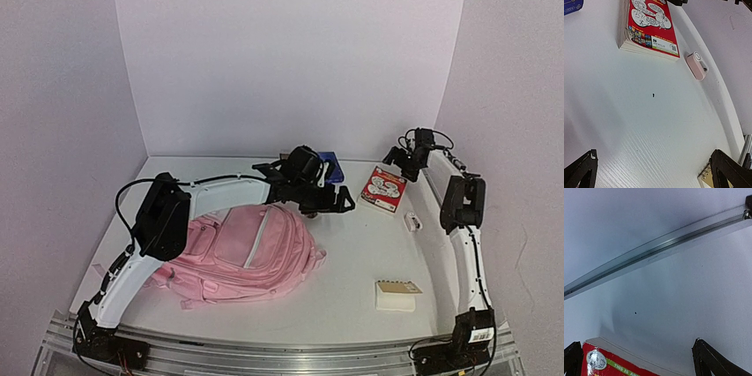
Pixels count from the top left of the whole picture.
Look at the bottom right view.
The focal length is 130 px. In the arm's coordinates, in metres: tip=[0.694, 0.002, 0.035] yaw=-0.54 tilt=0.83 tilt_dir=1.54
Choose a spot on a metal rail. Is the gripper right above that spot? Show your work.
Metal rail: at (645, 250)
Going straight down, the gripper lands at: (654, 342)
Error right in the image ≈ -0.011 m
Error up in the image ≈ 0.103 m
Image right, in the arm's axes = (cos(yaw), sin(yaw)) = (cos(-0.54), sin(-0.54)) = (0.858, -0.514)
Image up, in the arm's axes = (-sin(yaw), cos(yaw)) = (0.514, 0.858)
Move = error right * image right + error up * image up = -0.011 * (0.858, -0.514) + 0.103 * (0.514, 0.858) = (0.044, 0.094) m
Target = tip + move = (0.694, 0.002) + (0.044, 0.094) = (0.738, 0.096) m
Length of the move = sqrt(0.044^2 + 0.094^2) = 0.104 m
Lined up (within 0.02 m)? 0.104 >= 0.02, so no
